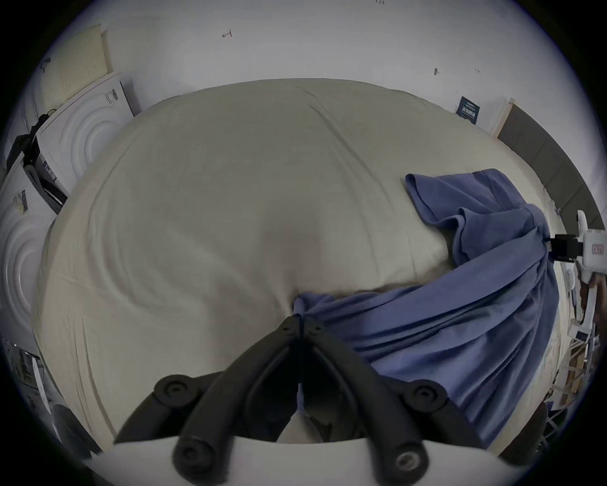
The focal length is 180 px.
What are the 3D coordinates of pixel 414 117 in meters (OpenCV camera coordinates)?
(0.275, -0.315, 0.316)

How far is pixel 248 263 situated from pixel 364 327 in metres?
0.101

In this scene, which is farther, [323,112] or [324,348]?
[323,112]

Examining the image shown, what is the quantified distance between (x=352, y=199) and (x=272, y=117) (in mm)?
215

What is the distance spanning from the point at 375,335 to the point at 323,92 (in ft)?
1.736

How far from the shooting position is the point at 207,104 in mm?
336

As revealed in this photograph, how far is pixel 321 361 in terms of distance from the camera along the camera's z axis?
0.069 m

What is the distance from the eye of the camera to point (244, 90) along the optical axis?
401mm

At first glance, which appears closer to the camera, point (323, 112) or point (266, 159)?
point (266, 159)

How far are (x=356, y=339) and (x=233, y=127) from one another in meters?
0.322

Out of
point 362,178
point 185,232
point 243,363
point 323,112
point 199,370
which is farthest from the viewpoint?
point 323,112

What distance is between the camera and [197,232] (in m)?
0.134

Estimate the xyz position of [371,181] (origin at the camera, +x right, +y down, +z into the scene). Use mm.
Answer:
(69, -64, 169)

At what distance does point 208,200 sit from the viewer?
151mm

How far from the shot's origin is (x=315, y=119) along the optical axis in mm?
244

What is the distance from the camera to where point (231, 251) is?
0.127 metres

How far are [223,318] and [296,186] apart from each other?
0.125 metres

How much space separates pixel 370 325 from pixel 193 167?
250 millimetres

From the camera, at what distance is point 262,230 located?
13.6cm

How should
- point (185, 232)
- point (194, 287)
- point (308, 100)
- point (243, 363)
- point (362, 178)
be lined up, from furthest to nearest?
point (308, 100), point (362, 178), point (185, 232), point (194, 287), point (243, 363)

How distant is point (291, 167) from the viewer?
6.85 inches

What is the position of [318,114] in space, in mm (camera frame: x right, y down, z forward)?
(25, -222, 257)

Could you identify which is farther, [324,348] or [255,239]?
[255,239]
